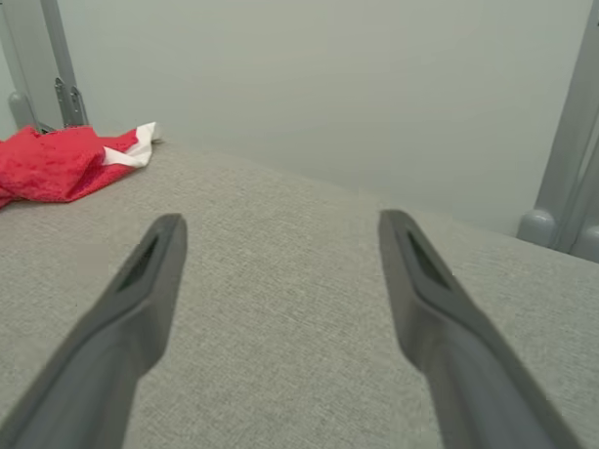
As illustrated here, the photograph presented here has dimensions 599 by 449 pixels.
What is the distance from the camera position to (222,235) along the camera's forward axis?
0.35 meters

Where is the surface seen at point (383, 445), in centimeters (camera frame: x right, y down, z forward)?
(3.6, 9.7, 22.2)

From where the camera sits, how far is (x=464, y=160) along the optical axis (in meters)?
0.65

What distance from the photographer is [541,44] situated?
536mm

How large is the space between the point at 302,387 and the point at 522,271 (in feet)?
0.58

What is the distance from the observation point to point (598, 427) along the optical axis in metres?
0.23

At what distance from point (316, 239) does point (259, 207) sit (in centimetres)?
6.2

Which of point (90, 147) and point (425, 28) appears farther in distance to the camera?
point (425, 28)

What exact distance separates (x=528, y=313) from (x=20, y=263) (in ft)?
1.08

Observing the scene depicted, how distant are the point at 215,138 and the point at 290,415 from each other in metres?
0.71

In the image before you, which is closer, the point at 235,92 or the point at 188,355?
the point at 188,355

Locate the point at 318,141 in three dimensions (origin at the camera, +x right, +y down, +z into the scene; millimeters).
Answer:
(29, -133, 764)

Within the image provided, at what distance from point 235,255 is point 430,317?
0.26m

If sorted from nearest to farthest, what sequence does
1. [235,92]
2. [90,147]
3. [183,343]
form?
[183,343] < [90,147] < [235,92]

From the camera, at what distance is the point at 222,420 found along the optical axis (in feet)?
0.76

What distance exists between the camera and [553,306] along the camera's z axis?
30.2cm

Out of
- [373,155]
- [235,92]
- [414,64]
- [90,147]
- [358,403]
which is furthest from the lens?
[235,92]

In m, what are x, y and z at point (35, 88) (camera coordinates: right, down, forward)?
(-0.596, -0.307, 1.026)

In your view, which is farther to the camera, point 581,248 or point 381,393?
point 581,248

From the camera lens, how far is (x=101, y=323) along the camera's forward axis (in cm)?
7.8

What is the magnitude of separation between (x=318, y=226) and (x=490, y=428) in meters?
0.30

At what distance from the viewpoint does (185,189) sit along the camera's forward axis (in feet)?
1.34

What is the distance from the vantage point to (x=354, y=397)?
0.793ft
